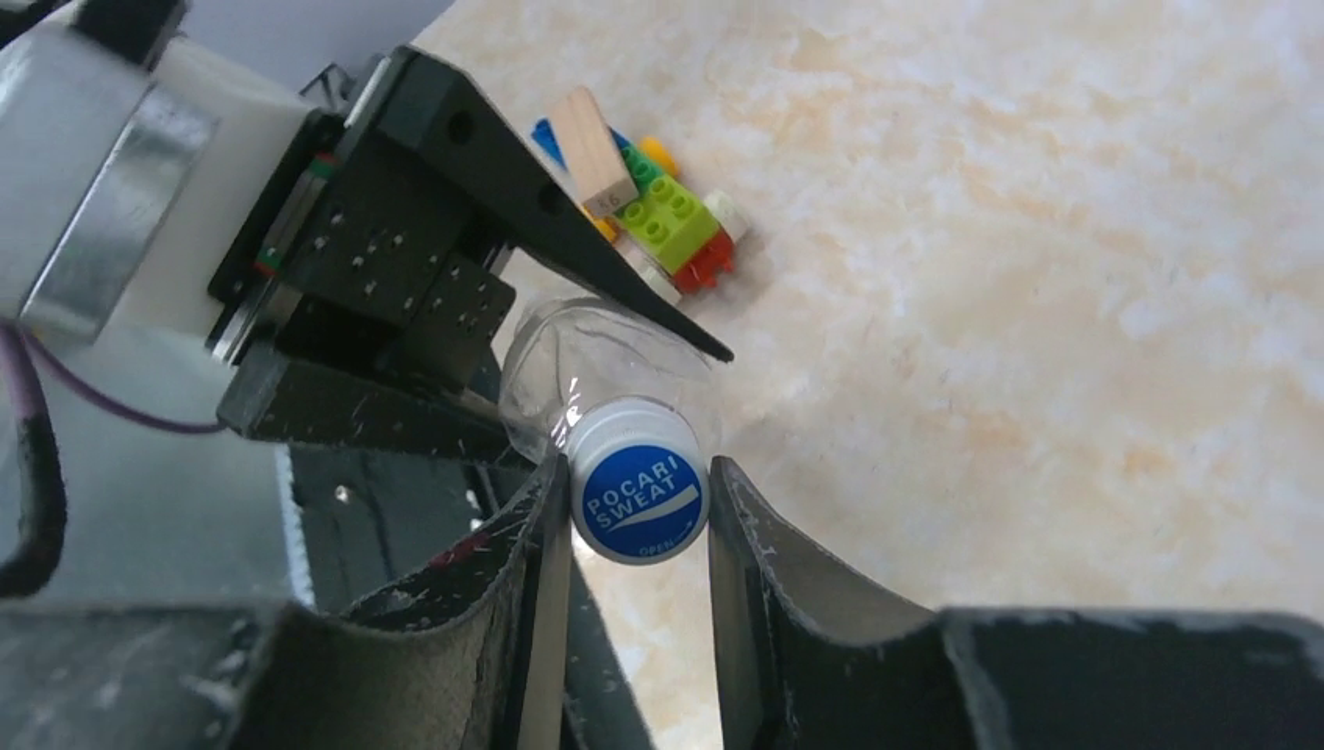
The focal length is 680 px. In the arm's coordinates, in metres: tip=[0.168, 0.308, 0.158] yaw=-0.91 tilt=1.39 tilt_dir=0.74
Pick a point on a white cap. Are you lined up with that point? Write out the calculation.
White cap: pixel (631, 446)
Going straight down, the gripper lands at: (644, 472)
Gap right in the picture ≈ 0.006 m
Gap up in the picture ≈ -0.002 m
Picture right, in the arm's axes = (cos(yaw), sin(yaw)) = (cos(-0.91), sin(-0.91)) = (0.614, -0.790)
Picture up, in the arm's axes = (-sin(yaw), cos(yaw)) = (0.790, 0.614)
Move = gap right × picture right + gap up × picture up = 0.006 × (0.614, -0.790) + (-0.002) × (0.790, 0.614) = (0.002, -0.006) m
Target = tip + move = (0.168, 0.308) + (0.002, -0.006) = (0.170, 0.302) m
Distance to move = √(0.002² + (-0.006)²) = 0.006 m
Lined up (within 0.02 m)? 0.006 < 0.02, so yes
